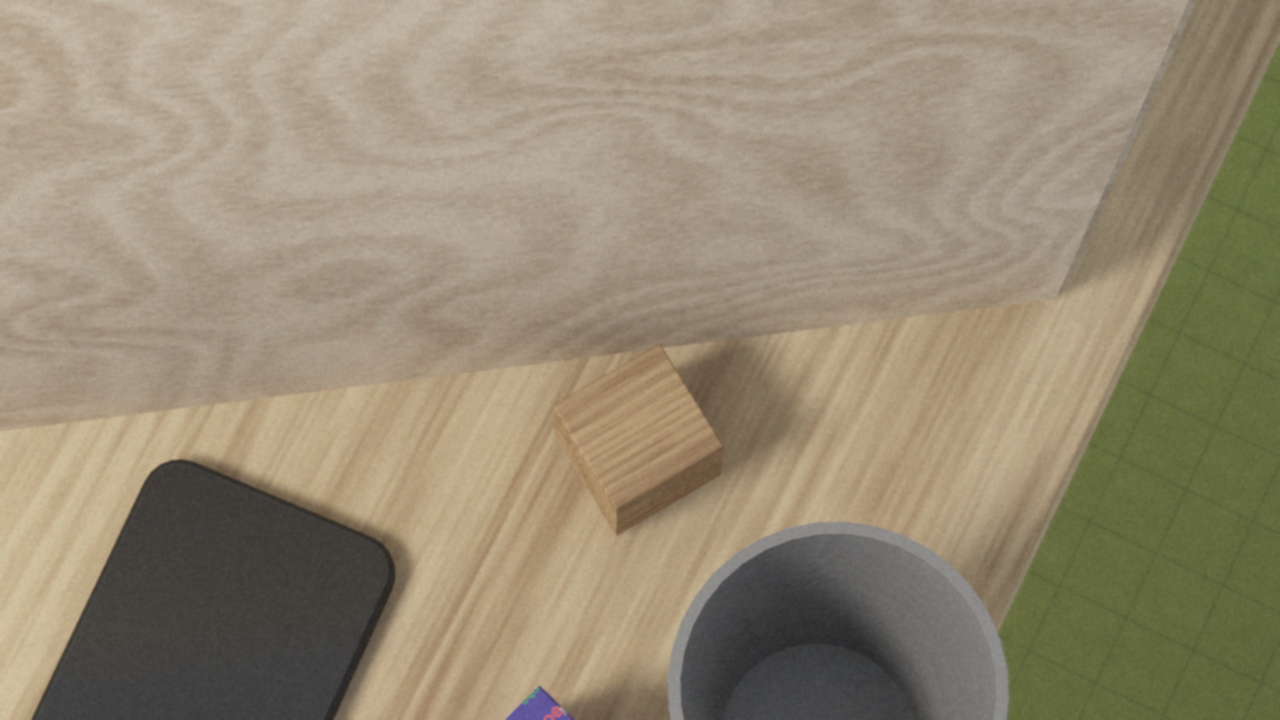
the camera and pixel (x=1012, y=665) less than 0.71 meters apart? Write 1 for yes and 0 for no.
0
How far does pixel (x=887, y=701) sit from the block at (x=638, y=439) in metres?
roughly 0.095 meters
How far from the camera would you say the block at (x=638, y=439) is in metres?
roughly 0.918 meters
distance from pixel (x=963, y=352) to pixel (x=930, y=640) in metres?
roughly 0.099 meters
What is the depth value of pixel (x=963, y=352) in metres?
roughly 0.958 meters
From where this photo was taken, how far away is pixel (x=352, y=636) in metres?
roughly 0.928 meters
What depth would a depth sensor at the camera report for pixel (x=930, y=640) in metres?
roughly 0.891 meters
What's the z-distance of pixel (x=887, y=701) from the camera in metres?
roughly 0.929 meters
